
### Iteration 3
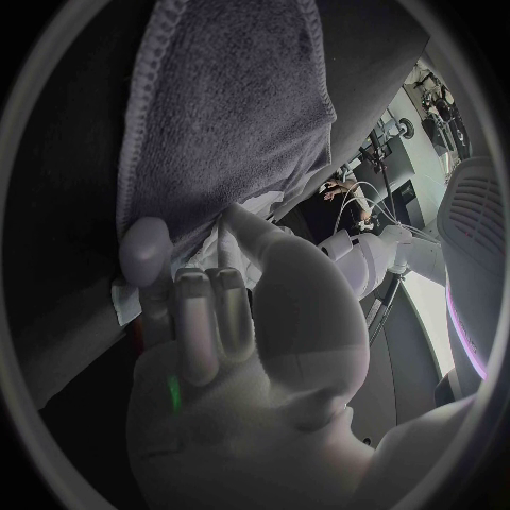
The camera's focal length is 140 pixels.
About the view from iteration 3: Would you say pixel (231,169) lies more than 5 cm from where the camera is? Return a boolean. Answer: True
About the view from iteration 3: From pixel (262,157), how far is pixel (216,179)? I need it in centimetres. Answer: 3.5 cm

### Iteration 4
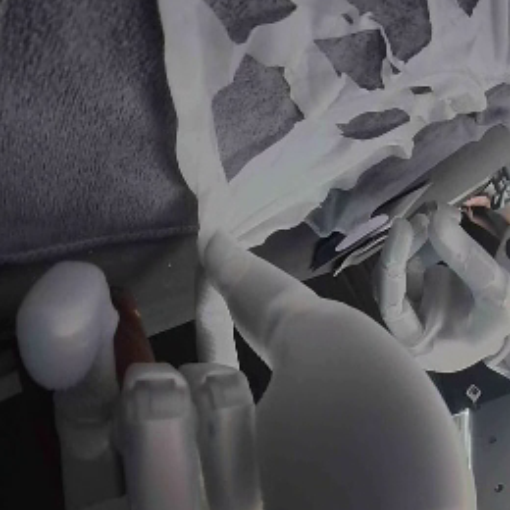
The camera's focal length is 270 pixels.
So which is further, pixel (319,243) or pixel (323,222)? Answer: Pixel (319,243)
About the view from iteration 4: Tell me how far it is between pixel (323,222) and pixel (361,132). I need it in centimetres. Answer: 9.8 cm

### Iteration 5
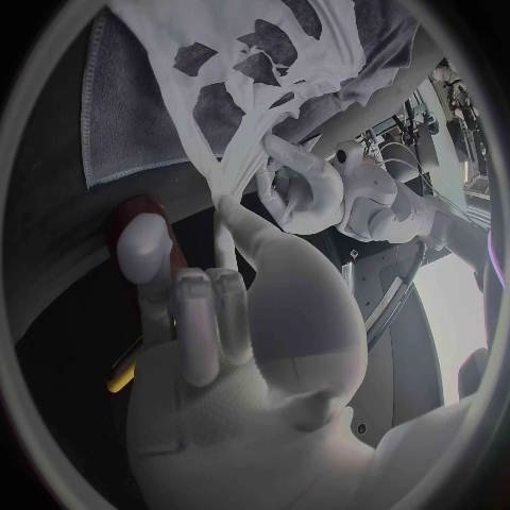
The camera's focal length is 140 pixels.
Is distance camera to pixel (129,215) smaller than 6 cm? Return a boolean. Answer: False
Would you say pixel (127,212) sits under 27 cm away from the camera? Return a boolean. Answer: True

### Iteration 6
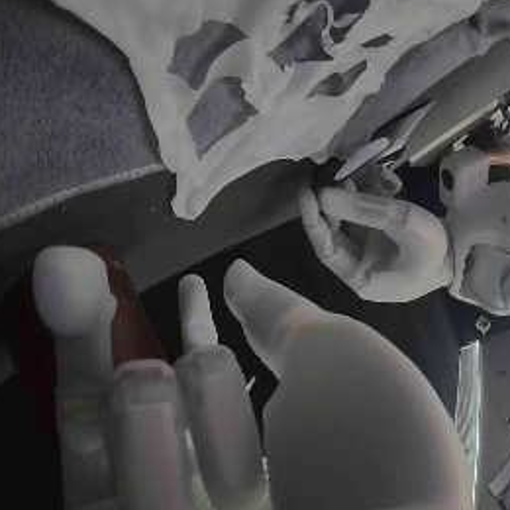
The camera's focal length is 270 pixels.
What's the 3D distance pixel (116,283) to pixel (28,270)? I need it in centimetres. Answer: 4.9 cm
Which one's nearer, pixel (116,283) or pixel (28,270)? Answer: Pixel (28,270)
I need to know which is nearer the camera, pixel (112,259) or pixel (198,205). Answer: Pixel (112,259)

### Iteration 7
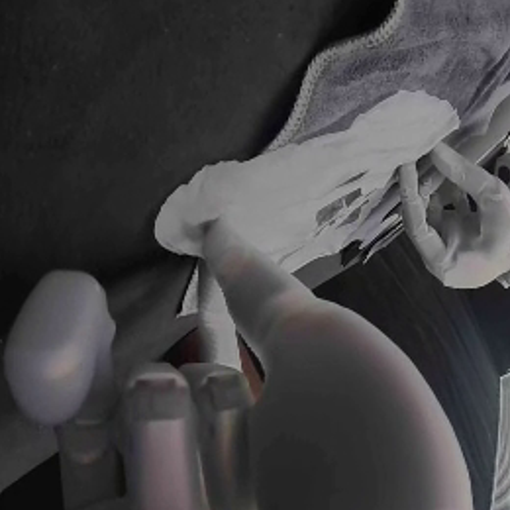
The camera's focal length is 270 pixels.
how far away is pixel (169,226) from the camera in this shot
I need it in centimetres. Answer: 10.6 cm
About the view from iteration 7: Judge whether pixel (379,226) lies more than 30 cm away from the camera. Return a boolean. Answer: True
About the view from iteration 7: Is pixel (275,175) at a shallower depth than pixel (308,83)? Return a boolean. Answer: False
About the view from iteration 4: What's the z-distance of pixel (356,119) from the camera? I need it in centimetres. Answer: 12.1 cm
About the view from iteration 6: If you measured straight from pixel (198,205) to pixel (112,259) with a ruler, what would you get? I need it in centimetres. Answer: 6.4 cm
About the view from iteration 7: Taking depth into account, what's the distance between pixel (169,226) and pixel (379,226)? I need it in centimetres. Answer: 38.0 cm
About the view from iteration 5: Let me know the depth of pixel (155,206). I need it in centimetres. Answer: 14.8 cm
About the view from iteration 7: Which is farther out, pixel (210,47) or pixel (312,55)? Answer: Pixel (312,55)
